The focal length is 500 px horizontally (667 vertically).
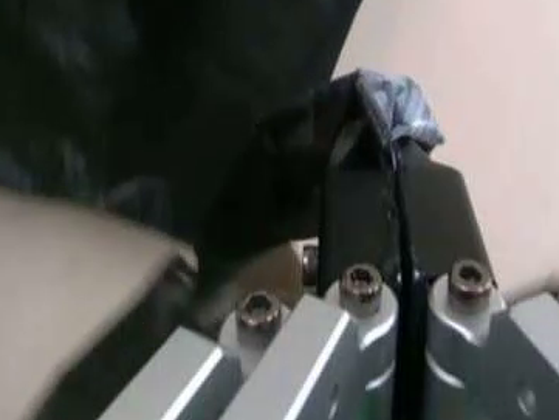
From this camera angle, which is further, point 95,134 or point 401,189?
point 95,134

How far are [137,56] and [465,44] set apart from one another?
393 mm

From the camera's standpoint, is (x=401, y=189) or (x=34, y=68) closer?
(x=401, y=189)

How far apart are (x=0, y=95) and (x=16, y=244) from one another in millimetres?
120

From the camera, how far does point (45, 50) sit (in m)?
0.33

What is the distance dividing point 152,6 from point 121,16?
0.84 inches

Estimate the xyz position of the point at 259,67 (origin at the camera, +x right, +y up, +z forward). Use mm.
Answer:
(-16, 90, 417)

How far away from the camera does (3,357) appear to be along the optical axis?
456mm

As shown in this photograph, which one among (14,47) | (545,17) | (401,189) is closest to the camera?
(401,189)

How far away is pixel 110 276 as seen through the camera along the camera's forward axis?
47.2cm

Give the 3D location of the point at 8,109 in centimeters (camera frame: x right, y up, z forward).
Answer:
(-17.1, 4.9, 33.7)

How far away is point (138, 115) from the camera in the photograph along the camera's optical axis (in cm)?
38.8

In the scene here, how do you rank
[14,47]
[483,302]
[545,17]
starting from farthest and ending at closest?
[545,17] > [14,47] > [483,302]

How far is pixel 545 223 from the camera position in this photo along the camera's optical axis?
0.87 meters

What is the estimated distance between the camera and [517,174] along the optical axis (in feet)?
2.47

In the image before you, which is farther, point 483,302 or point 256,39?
point 256,39

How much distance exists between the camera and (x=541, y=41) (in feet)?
2.12

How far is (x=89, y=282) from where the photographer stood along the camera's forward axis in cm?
46.5

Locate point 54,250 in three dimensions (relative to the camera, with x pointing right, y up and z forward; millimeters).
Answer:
(-182, -23, 437)

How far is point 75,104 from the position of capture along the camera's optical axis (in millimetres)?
361

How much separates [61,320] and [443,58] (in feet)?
1.46

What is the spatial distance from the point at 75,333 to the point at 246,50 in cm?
24.9

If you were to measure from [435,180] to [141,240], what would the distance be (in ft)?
1.29
